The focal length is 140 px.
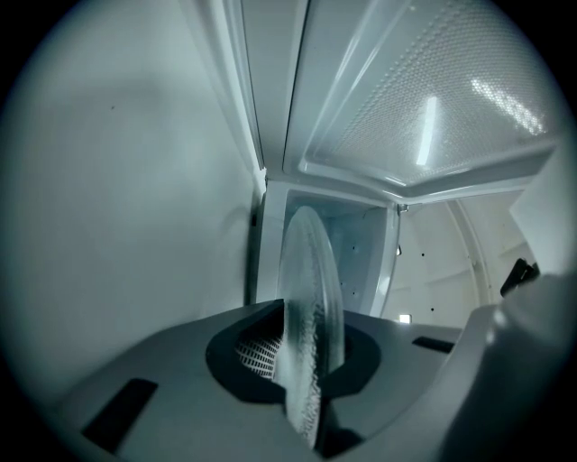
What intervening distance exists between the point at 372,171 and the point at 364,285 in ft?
0.69

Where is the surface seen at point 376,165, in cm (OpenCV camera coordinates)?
(9.1, -6.9, 11.8)

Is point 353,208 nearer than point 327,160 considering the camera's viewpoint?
No

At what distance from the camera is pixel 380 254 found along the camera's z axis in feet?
0.67

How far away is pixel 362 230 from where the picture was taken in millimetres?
271

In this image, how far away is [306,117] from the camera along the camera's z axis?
66mm

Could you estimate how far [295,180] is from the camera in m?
0.17

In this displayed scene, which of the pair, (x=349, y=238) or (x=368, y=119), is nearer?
(x=368, y=119)

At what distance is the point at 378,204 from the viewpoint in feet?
0.64

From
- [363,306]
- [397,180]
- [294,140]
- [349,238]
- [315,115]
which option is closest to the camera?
[315,115]

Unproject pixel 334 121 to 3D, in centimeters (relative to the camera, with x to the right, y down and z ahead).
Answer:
(3.1, -7.5, 7.4)

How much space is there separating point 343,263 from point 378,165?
297 millimetres

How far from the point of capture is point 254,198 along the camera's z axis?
197 mm

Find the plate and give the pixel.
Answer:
[311, 299]

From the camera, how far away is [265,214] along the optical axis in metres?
0.18

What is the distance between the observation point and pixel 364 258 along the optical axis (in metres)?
0.26

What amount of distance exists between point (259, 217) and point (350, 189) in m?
0.13
